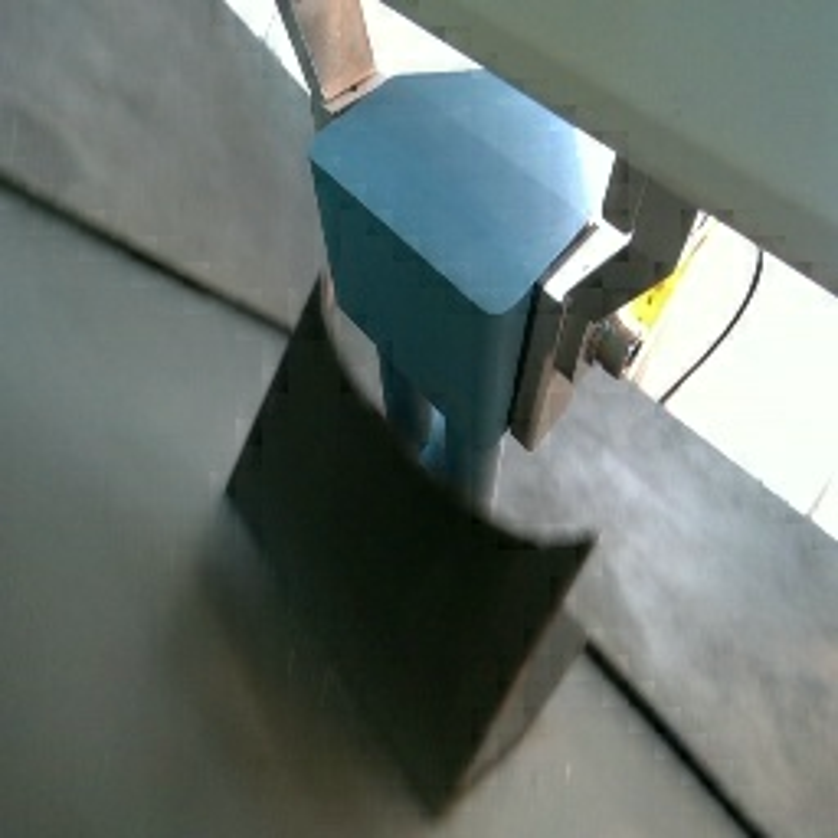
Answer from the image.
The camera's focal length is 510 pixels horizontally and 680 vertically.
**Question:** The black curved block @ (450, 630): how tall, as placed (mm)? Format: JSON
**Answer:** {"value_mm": 62}

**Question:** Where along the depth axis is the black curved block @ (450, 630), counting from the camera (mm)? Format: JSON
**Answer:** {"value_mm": 148}

